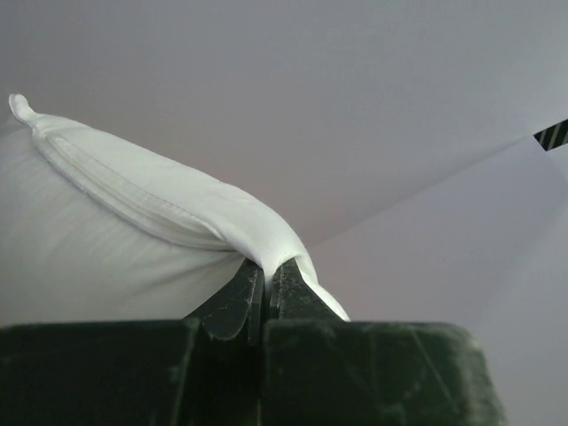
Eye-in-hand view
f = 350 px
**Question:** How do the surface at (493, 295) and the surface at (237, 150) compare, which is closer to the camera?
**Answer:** The surface at (237, 150)

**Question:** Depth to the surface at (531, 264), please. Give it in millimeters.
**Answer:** ~834 millimetres

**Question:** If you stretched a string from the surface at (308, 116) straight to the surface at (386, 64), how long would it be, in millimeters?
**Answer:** ~151 millimetres

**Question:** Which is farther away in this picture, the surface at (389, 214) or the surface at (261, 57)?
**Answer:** The surface at (389, 214)

